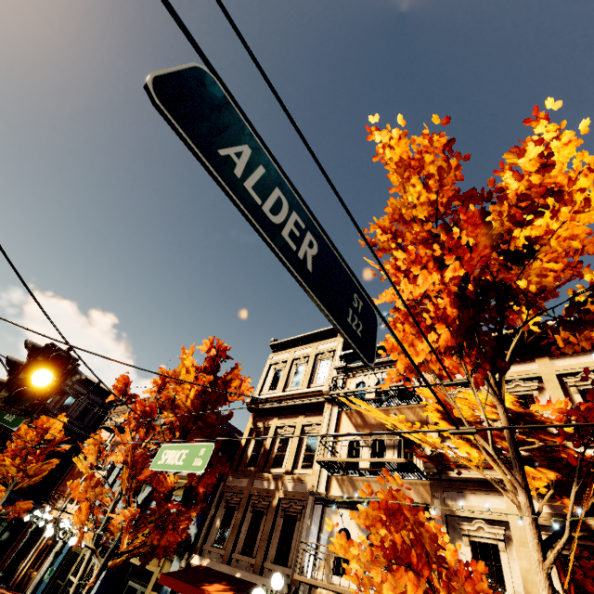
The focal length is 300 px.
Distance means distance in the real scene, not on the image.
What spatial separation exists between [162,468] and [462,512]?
7470mm

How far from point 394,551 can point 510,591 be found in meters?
5.31

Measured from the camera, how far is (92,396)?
2962cm

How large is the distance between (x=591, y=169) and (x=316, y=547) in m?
11.6

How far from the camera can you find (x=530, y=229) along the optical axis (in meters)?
4.87

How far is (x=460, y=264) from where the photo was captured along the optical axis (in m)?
4.75

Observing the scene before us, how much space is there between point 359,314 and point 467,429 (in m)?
2.04

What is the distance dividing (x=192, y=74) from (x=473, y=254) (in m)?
4.76

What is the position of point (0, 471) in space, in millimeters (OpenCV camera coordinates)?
(-17987, 10556, 18016)

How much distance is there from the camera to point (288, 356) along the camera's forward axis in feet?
56.3

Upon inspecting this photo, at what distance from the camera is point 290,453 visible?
1266 cm

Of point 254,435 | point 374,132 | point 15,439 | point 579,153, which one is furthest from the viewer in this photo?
point 15,439

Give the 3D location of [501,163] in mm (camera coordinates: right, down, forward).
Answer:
(3881, -2526, 5633)

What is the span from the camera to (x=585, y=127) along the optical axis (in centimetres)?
432

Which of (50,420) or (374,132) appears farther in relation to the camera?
(50,420)

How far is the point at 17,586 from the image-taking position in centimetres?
1753

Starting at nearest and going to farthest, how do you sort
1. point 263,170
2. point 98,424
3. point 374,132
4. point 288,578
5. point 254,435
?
point 263,170 → point 374,132 → point 288,578 → point 254,435 → point 98,424

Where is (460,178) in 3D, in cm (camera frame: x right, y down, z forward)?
(268, -194, 486)

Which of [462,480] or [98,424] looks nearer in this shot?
[462,480]

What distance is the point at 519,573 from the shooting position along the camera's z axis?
21.3 feet

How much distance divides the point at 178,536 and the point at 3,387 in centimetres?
878

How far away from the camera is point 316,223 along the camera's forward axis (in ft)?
5.89
